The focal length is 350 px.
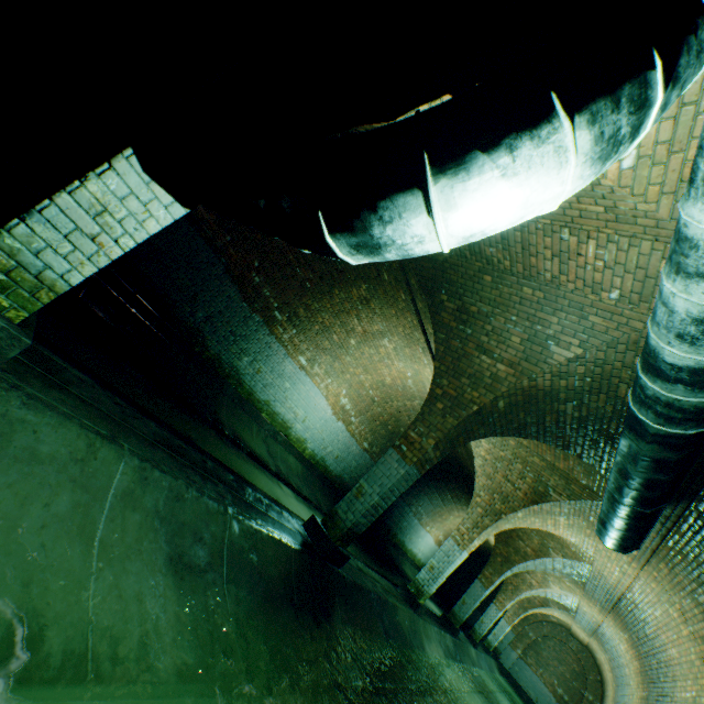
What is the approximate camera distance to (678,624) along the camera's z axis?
7.25 meters

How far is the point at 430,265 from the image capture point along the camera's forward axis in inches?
233

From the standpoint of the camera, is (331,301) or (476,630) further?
(476,630)

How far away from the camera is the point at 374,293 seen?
8.43 meters

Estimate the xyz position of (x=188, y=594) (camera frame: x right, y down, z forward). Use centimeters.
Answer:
(-117, 174, 253)

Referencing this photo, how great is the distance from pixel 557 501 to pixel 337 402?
6319 mm

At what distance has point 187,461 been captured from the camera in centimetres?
344

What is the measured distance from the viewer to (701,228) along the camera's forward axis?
1.93 m

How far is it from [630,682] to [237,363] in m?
17.2

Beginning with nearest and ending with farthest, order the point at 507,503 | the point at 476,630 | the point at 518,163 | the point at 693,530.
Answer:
1. the point at 518,163
2. the point at 693,530
3. the point at 507,503
4. the point at 476,630

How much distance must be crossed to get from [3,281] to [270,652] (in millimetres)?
3295

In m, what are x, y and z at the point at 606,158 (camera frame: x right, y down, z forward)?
(1.07, -0.81, 1.48)

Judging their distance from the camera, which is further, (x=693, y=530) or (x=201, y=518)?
(x=693, y=530)

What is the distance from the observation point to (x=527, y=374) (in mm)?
4914

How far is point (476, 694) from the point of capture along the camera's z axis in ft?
33.8

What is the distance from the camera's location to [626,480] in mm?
4121

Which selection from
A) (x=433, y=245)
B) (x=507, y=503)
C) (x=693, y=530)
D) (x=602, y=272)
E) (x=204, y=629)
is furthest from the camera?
(x=507, y=503)

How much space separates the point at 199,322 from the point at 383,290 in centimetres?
418

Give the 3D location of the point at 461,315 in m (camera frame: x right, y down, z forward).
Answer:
(1.77, -0.60, 5.70)

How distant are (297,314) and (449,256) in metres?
4.55

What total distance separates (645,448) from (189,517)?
4298 millimetres

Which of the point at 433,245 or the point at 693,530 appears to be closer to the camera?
the point at 433,245

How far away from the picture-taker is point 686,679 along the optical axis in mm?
7242
